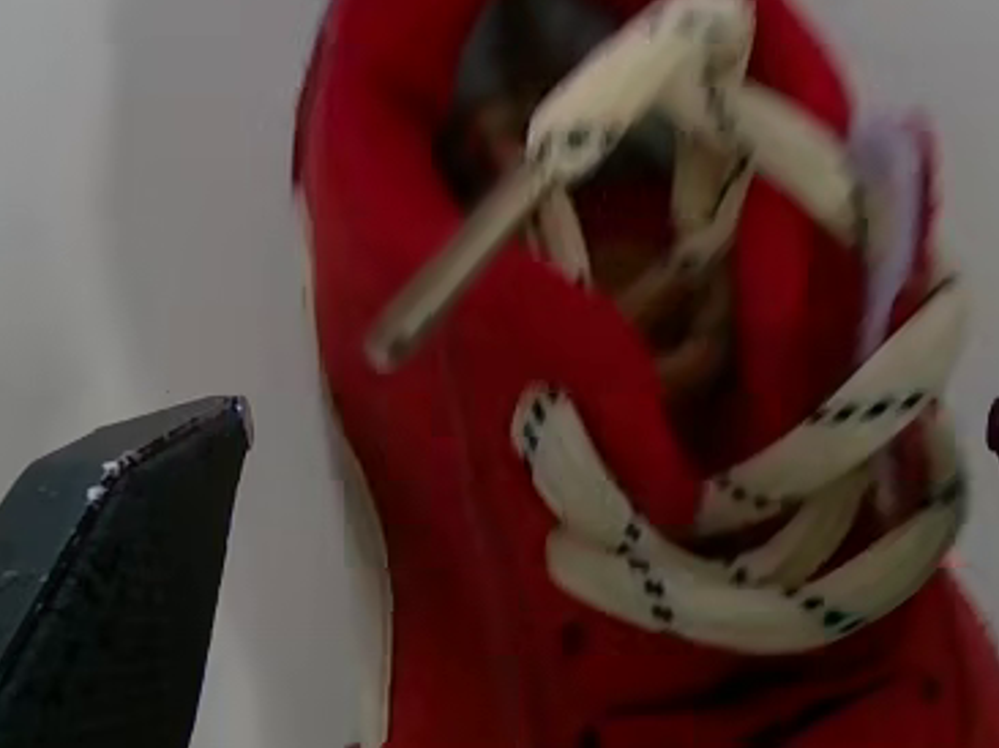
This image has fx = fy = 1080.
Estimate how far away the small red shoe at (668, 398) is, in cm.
9.4
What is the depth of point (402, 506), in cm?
9.8
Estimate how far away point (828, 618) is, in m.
0.089
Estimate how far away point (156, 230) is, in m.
0.128
